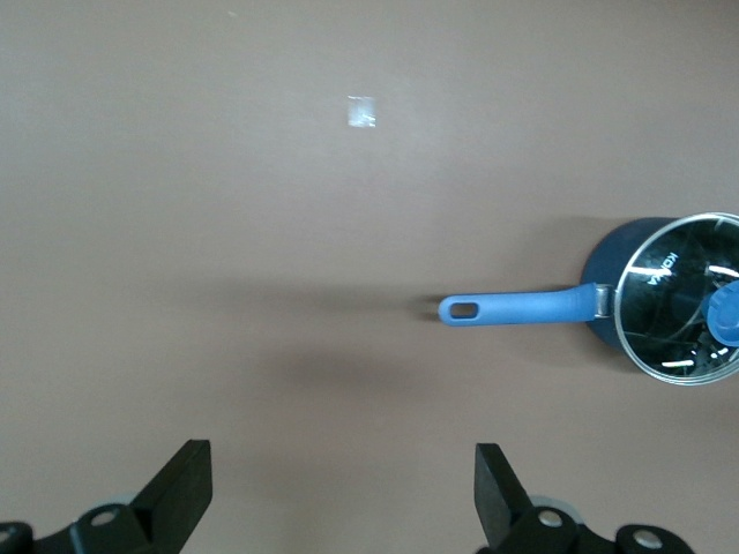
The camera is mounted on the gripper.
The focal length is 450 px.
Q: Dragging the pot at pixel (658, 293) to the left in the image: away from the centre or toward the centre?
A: Toward the centre.
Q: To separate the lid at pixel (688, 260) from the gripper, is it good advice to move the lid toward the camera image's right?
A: Yes.
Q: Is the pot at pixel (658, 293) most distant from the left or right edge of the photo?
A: Left.
